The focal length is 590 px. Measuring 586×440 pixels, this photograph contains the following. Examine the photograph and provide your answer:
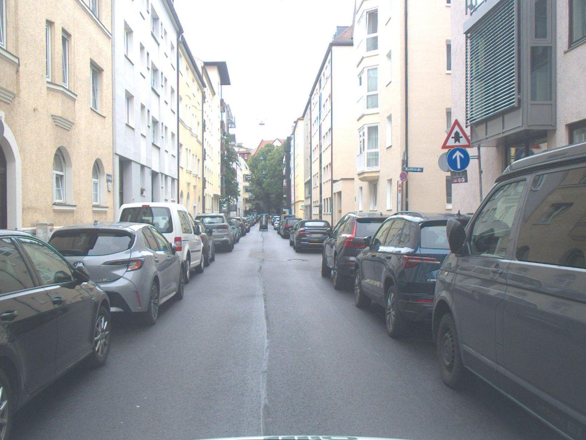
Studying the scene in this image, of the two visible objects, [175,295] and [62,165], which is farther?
[62,165]

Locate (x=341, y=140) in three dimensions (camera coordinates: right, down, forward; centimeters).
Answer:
(389, -612, 4761)

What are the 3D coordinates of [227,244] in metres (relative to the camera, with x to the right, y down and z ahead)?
(-2.97, 1.05, 26.87)

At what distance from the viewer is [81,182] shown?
18.9m

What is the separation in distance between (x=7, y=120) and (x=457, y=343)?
11641 millimetres

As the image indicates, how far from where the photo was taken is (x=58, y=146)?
1671 centimetres

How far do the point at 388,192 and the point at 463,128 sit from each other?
41.8ft

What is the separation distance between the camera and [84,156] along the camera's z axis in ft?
62.7

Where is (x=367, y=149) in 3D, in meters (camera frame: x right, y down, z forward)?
(3.80, -3.42, 30.08)

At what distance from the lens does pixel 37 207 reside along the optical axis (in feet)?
49.4

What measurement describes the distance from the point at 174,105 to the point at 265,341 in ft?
111

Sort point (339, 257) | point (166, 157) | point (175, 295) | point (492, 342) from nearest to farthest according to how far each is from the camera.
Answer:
point (492, 342)
point (175, 295)
point (339, 257)
point (166, 157)

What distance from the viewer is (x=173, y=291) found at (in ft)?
33.0

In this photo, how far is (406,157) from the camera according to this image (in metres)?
24.5

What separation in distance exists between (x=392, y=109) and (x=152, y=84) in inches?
492

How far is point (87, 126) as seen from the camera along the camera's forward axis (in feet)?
64.2

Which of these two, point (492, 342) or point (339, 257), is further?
point (339, 257)

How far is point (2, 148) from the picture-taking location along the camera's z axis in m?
13.4

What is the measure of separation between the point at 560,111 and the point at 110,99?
16617 millimetres

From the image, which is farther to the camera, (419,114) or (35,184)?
(419,114)

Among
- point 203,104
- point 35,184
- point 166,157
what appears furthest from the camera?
point 203,104

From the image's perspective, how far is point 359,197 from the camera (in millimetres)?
35551

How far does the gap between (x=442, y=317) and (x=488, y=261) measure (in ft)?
4.67
